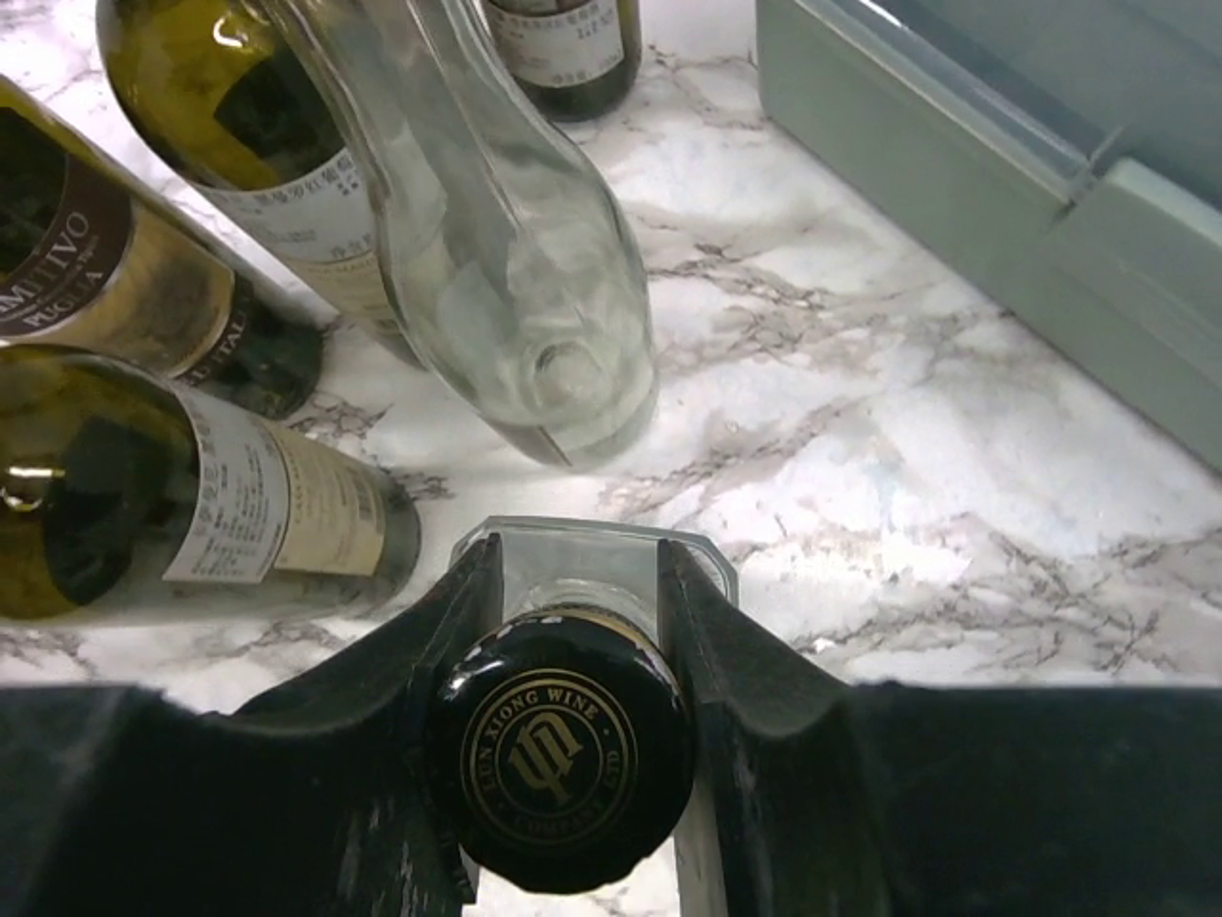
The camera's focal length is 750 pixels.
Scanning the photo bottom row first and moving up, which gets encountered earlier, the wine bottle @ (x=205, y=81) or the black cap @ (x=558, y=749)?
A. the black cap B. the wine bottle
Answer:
A
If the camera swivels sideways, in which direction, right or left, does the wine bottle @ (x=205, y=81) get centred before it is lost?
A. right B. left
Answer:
B
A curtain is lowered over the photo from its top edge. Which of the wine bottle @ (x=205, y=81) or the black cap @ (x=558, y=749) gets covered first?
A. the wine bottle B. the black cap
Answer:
A
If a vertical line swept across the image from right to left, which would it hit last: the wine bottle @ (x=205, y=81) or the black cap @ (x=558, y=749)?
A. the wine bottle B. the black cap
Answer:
A
